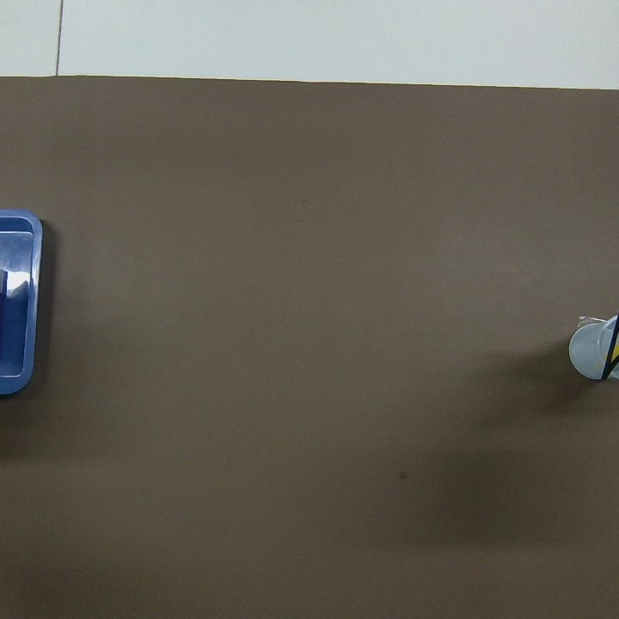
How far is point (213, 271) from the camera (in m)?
0.89
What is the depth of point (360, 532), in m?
0.84
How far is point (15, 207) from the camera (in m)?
0.89
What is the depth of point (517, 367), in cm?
88.0
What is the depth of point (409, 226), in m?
0.90
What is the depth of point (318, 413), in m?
0.86
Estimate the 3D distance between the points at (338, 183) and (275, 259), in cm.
15.5
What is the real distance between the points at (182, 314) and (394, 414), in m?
0.35
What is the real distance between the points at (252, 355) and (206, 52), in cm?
49.0
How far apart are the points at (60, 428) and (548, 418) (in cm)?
70.8
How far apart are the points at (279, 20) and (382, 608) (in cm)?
90.6
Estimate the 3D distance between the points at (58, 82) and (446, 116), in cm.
61.4
